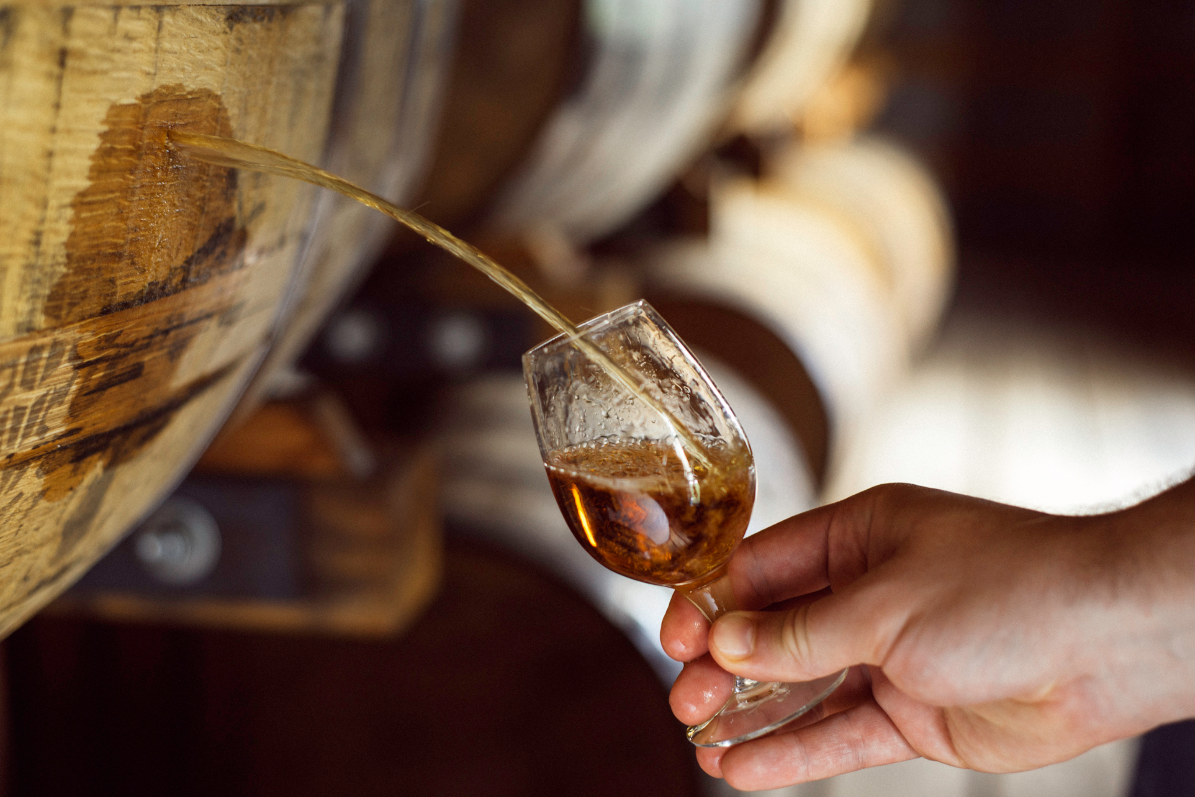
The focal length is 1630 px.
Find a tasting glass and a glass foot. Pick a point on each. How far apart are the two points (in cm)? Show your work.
Tasting glass: at (652, 516), depth ≈ 50.0 cm
Glass foot: at (764, 710), depth ≈ 54.8 cm
Offset in the image plane ≈ 7.9 cm
Depth offset = 54.8 − 50.0 = 4.8 cm
Total distance = √(offset in the image plane² + depth offset²) = √(7.9² + 4.8²) = 9.2 cm
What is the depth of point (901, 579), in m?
0.479
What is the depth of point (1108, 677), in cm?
48.2
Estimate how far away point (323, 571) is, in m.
0.692
